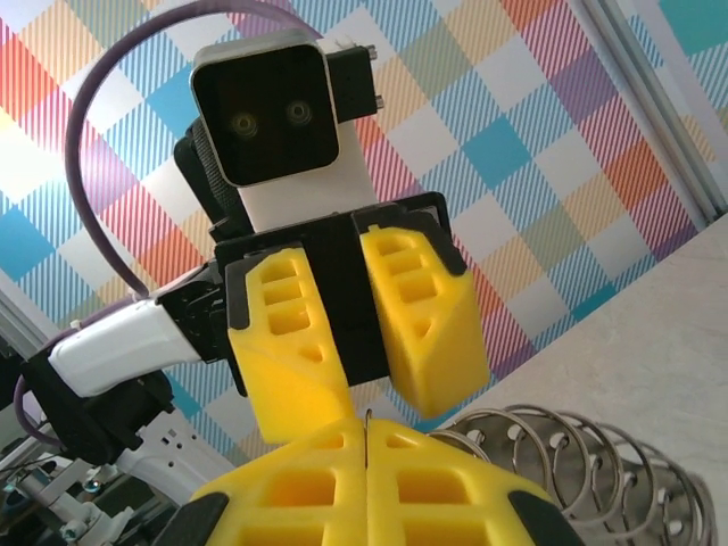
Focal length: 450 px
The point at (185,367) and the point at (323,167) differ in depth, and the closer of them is the point at (323,167).
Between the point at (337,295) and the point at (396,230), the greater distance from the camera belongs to the point at (337,295).
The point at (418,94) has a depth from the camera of 70.0 centimetres.
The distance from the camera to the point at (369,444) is 7.8 centimetres.
